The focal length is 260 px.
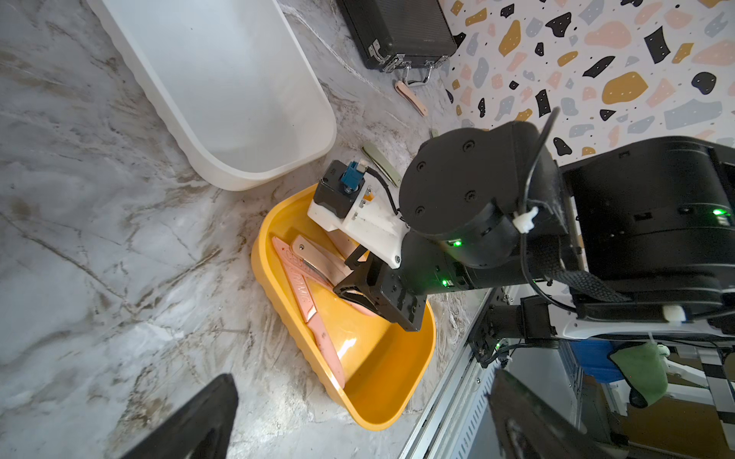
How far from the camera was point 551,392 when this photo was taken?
702 mm

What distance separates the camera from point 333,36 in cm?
42.9

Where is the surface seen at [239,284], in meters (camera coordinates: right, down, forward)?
(-0.125, 0.043, 0.261)

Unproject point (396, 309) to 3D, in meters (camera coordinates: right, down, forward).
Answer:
(0.028, 0.055, 0.216)

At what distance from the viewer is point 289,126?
33.3 centimetres

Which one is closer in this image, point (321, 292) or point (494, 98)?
point (321, 292)

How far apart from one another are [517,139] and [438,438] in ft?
1.411

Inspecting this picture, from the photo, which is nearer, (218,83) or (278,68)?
(218,83)

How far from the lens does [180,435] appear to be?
6.7 cm

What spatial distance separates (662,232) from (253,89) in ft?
1.239

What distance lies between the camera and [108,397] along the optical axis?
188mm

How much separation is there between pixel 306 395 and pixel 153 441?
0.799 feet

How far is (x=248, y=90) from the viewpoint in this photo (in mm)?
308

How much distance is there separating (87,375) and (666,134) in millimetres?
902

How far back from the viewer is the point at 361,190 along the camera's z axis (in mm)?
224

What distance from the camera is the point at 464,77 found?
0.680 m

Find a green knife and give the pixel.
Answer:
[381,165]

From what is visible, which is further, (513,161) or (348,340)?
(348,340)
